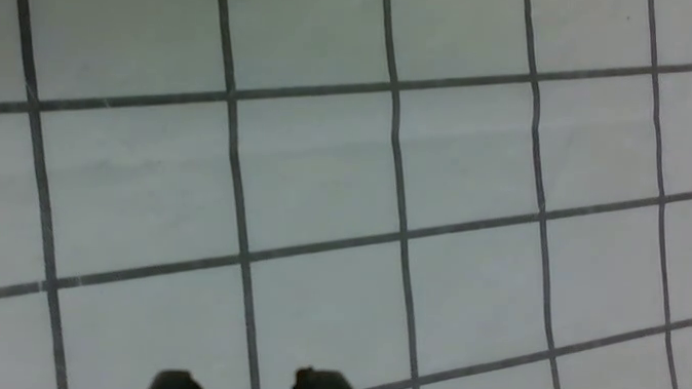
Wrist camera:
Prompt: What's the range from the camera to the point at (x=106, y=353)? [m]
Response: Approx. 0.205 m

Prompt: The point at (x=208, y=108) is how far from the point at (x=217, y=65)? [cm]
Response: Approx. 1.1 cm

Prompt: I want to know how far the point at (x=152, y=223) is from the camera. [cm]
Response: Approx. 21.1 cm

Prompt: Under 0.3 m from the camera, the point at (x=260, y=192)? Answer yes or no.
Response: Yes

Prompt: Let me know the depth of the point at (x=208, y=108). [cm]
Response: Approx. 21.9 cm

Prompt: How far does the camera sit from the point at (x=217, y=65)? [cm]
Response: Approx. 22.1 cm

